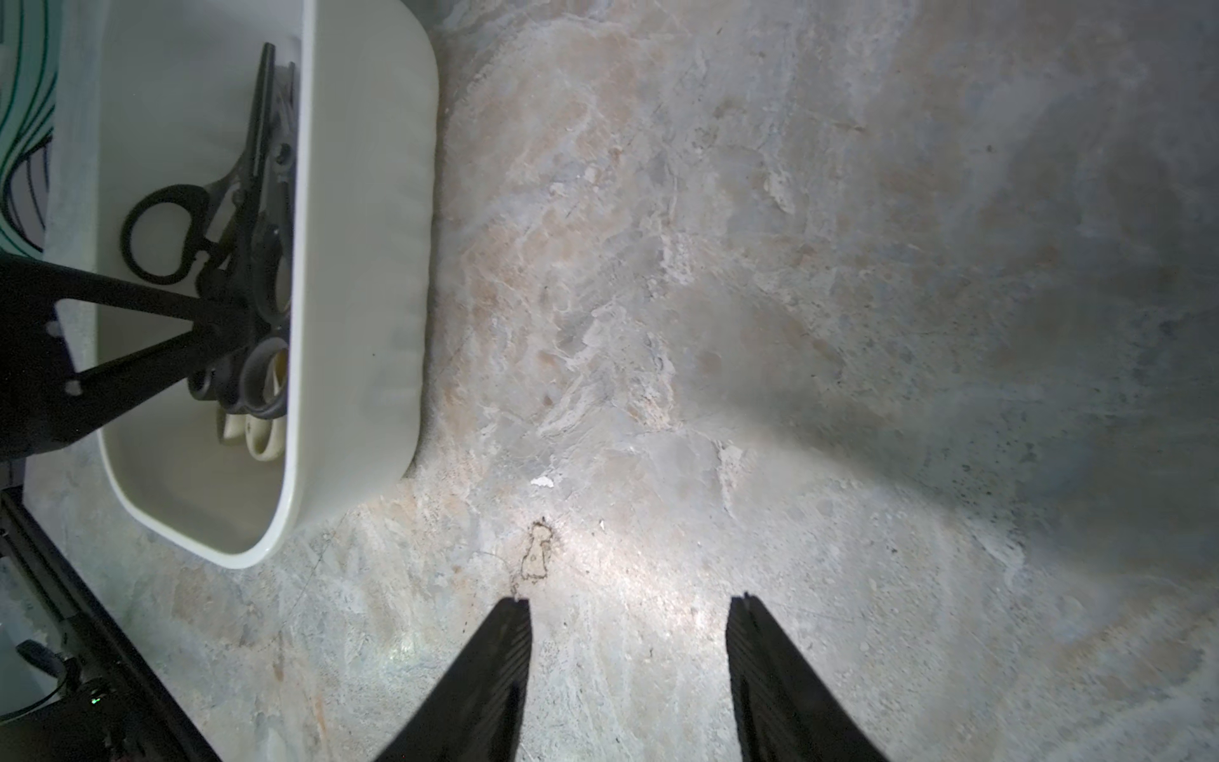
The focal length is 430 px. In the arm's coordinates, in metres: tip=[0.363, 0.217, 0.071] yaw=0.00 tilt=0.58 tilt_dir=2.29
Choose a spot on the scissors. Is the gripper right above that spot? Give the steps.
Scissors: pixel (251, 249)
Going straight down, the gripper lands at: (696, 516)
Gap right in the picture ≈ -0.206 m
Gap up in the picture ≈ 0.101 m
Picture right, in the arm's axes = (cos(yaw), sin(yaw)) = (cos(0.00), sin(0.00)) = (1.000, 0.000)
Picture up, in the arm's axes = (-sin(yaw), cos(yaw)) = (0.000, 1.000)
Move = gap right * picture right + gap up * picture up = -0.206 * (1.000, 0.000) + 0.101 * (0.000, 1.000) = (-0.206, 0.101) m
Goal = tip + move = (0.363, 0.217) + (-0.206, 0.101) = (0.157, 0.318) m
Distance to move = sqrt((-0.206)^2 + 0.101^2) = 0.229 m
Lined up (within 0.02 m)? 0.229 >= 0.02, so no
